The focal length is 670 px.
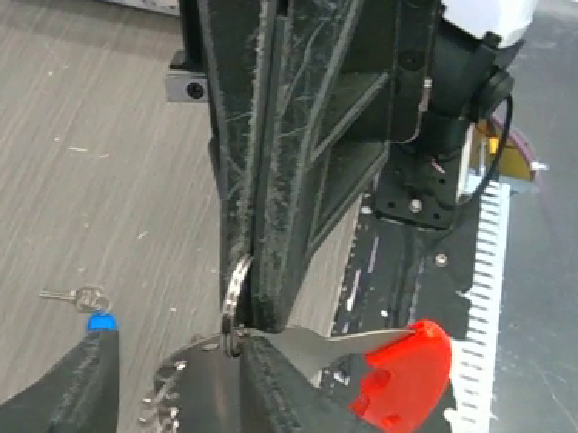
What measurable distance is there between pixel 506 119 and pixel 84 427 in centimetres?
59.4

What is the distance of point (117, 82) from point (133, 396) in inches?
12.91

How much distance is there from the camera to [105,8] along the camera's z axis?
0.719 metres

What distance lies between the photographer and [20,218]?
1.842ft

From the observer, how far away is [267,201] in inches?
5.67

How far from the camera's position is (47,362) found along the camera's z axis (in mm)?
493

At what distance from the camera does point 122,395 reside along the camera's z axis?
0.489 m

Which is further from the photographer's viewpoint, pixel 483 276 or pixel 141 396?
pixel 483 276

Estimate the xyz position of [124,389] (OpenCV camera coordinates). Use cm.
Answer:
(-12.7, 13.2, 49.2)

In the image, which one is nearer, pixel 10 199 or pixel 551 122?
pixel 10 199

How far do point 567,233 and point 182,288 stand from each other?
13.54 inches

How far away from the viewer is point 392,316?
1.833ft

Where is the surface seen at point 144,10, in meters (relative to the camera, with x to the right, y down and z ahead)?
(-0.159, -0.224, 0.723)

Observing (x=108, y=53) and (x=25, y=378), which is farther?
(x=108, y=53)

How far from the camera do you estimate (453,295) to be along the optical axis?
57.7 cm

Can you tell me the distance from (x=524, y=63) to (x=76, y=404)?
728mm

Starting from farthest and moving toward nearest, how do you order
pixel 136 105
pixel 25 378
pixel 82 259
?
pixel 136 105, pixel 82 259, pixel 25 378

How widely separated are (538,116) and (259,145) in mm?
615

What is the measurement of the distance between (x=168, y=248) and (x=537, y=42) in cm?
46.3

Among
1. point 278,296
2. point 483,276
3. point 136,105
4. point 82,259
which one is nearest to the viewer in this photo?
point 278,296

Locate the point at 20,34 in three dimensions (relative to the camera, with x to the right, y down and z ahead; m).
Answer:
(-0.284, -0.193, 0.683)

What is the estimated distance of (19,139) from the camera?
608mm

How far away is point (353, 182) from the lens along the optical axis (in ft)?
0.621
